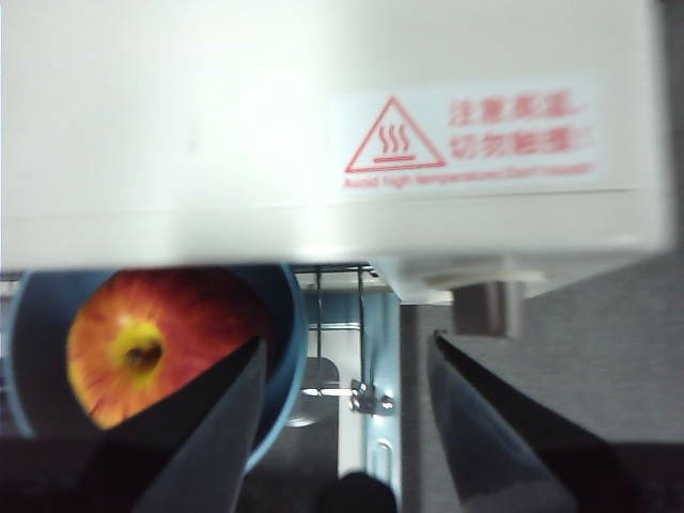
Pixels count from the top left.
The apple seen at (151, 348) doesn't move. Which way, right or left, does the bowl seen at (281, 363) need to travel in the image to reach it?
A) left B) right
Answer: A
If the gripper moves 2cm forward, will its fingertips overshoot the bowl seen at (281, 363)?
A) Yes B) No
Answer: B
